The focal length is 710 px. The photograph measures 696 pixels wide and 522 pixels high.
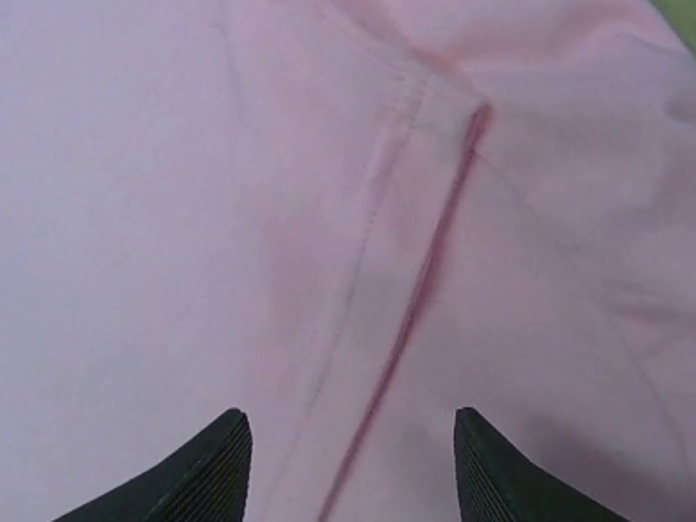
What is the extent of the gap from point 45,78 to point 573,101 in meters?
0.169

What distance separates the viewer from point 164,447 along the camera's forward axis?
23.0 cm

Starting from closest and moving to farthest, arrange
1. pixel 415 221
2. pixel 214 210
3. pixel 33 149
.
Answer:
pixel 415 221
pixel 214 210
pixel 33 149

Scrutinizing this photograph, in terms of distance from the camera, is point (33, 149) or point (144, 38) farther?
point (33, 149)

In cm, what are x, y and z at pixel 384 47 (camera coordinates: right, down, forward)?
(1.0, -5.5, 18.9)

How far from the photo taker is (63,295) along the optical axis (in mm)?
244

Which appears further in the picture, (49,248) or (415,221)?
(49,248)

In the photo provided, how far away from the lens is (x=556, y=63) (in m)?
0.171

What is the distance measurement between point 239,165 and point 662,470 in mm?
141

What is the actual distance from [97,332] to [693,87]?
19.0 cm

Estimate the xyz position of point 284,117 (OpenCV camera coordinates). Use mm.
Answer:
(-18, -40, 204)

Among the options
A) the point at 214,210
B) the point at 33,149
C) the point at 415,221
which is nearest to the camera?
the point at 415,221

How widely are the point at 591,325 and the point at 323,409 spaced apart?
0.079m

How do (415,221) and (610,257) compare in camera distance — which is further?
(415,221)

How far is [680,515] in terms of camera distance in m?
0.164

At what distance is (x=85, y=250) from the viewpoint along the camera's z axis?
23.8 cm

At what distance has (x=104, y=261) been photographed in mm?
235

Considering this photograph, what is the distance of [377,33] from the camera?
7.48 inches

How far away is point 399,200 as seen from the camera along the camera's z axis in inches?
7.48

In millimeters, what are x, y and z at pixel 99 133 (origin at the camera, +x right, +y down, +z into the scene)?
(-79, -40, 232)

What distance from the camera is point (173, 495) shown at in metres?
0.096

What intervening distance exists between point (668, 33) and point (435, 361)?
0.096 m

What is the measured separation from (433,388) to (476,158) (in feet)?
0.201
